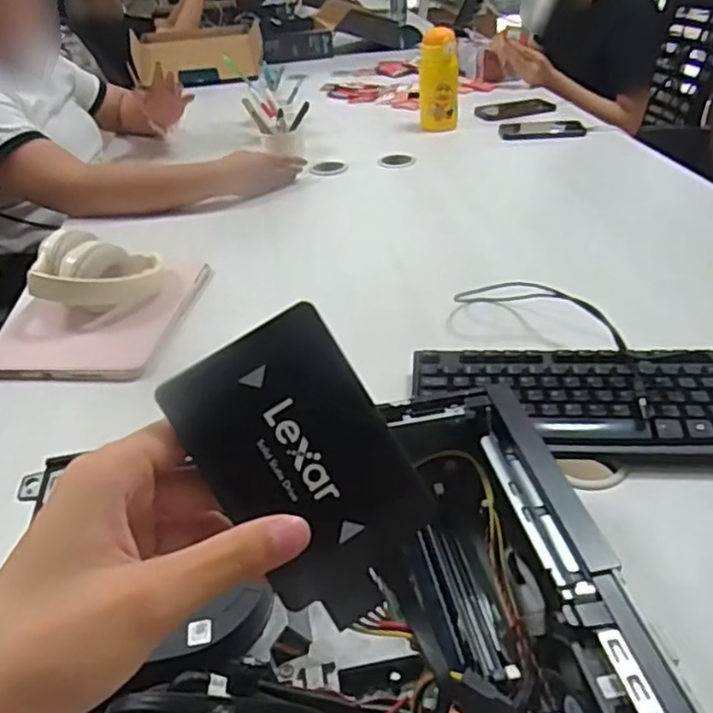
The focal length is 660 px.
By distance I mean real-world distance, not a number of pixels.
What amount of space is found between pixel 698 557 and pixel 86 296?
0.643m

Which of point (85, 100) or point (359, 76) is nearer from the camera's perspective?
point (85, 100)

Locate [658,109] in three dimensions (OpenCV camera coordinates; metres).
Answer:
(0.861, -0.702, 1.892)

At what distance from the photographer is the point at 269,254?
0.900 m

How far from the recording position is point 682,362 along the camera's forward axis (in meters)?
0.596

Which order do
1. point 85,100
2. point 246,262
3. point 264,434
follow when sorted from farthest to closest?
1. point 85,100
2. point 246,262
3. point 264,434

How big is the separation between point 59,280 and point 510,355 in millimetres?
488

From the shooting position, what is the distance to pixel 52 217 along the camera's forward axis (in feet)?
3.837

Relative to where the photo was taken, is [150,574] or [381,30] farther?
[381,30]

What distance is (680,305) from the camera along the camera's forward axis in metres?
0.755

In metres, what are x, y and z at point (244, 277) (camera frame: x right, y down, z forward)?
(-0.144, -0.101, 0.851)

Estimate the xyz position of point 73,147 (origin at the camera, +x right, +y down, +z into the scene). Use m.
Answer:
(-0.519, -0.383, 1.216)

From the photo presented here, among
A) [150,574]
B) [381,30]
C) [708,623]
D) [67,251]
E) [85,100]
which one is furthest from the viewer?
[381,30]

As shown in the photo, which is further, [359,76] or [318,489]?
[359,76]

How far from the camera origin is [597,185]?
3.318ft

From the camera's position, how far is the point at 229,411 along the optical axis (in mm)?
251

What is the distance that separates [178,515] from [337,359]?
3.50 inches

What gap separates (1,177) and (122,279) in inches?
17.38

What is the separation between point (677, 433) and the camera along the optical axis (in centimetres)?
52.4

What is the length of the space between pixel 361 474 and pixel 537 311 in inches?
20.49

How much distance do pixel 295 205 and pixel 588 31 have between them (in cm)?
98.0

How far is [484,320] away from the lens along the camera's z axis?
0.738 metres

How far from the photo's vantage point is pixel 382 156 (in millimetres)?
1218
